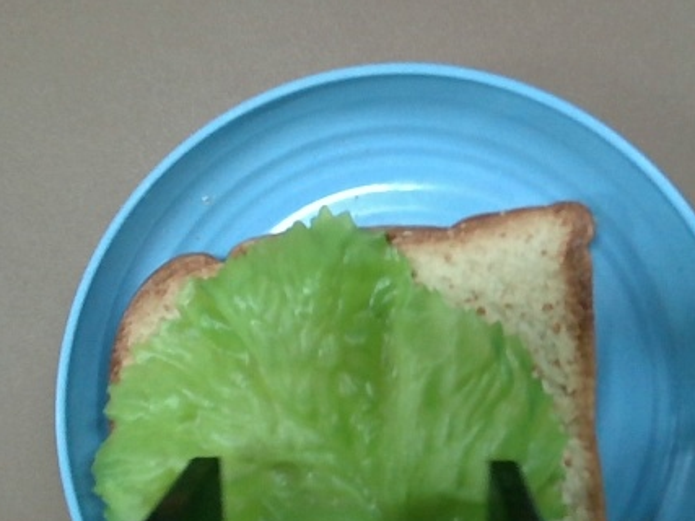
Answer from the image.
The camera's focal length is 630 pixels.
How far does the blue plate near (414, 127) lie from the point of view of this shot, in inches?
Roughly 7.5 inches from the viewpoint.
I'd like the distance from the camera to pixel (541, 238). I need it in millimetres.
Roughly 178 millimetres.
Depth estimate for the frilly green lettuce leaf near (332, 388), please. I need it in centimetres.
About 16.9 centimetres.
